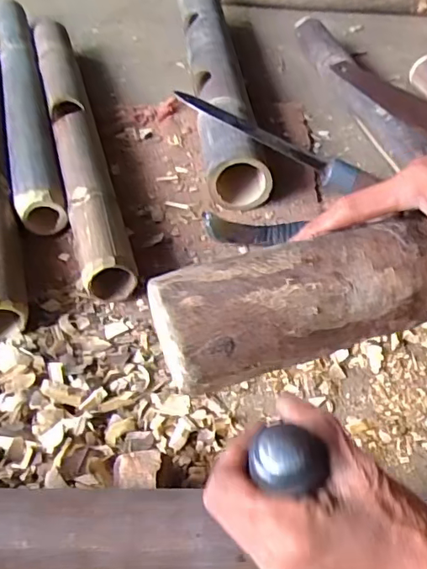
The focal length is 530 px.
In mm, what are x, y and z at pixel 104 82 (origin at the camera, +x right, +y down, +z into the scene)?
(-184, -342, 950)

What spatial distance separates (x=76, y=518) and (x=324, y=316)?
218 millimetres

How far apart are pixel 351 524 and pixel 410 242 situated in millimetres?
160

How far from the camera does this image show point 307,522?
214 mm

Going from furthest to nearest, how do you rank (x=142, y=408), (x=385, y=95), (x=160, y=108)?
(x=160, y=108) > (x=385, y=95) > (x=142, y=408)

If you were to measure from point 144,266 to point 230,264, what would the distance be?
1.107ft

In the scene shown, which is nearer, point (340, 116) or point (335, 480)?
point (335, 480)

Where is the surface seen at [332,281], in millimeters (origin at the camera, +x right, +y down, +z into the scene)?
(65, -2, 286)

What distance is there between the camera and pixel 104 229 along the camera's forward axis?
1.900 feet

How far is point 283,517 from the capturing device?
217 mm

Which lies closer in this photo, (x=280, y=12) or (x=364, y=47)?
(x=364, y=47)

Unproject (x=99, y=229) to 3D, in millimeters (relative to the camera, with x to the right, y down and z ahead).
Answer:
(-120, -58, 580)

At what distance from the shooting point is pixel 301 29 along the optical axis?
3.060 feet

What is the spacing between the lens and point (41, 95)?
81.5 cm

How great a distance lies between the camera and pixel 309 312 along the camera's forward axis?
284 mm

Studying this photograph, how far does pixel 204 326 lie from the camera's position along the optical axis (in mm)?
276

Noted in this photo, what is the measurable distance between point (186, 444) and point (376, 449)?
6.93 inches

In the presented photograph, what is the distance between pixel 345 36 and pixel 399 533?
983 mm

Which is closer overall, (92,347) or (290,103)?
(92,347)

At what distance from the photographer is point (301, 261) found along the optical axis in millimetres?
291

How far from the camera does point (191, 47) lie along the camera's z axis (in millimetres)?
869

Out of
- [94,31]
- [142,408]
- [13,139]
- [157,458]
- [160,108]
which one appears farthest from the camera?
[94,31]

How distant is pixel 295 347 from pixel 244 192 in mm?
402
